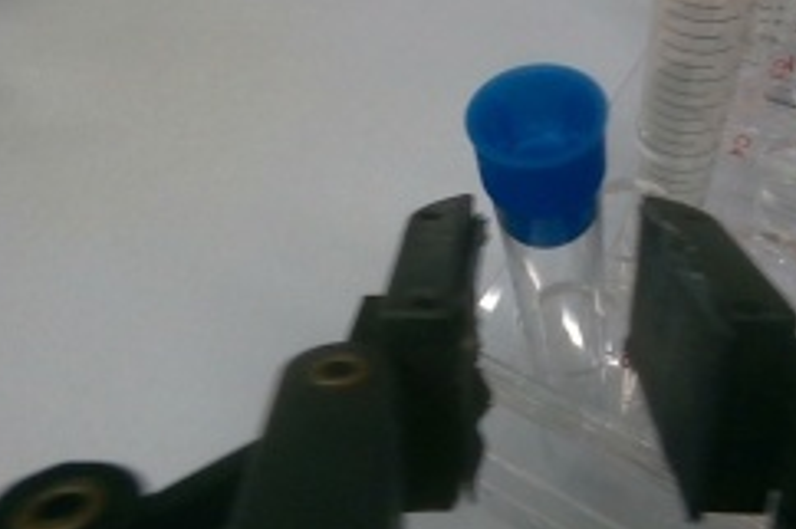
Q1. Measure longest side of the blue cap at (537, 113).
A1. About 21 mm.

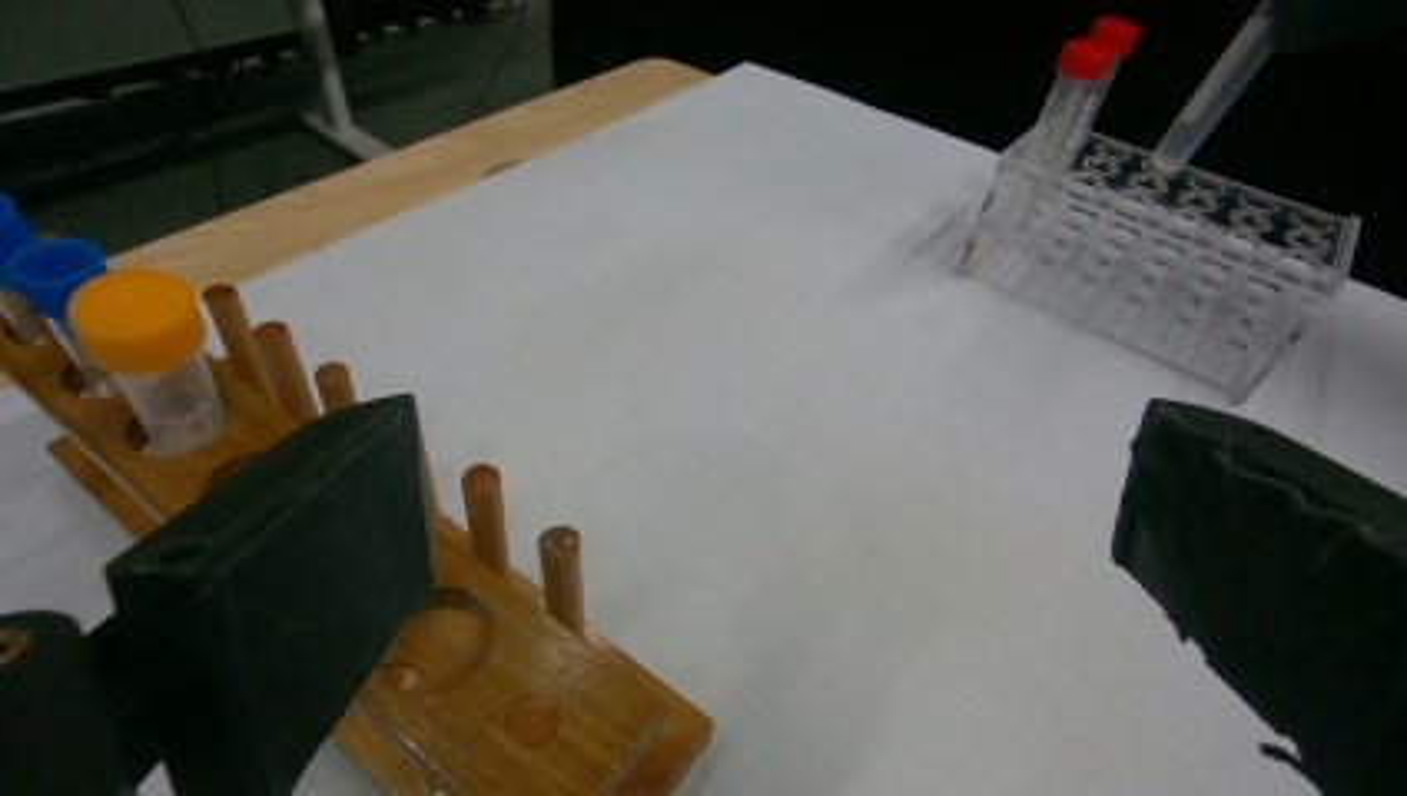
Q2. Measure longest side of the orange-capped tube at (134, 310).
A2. About 41 mm.

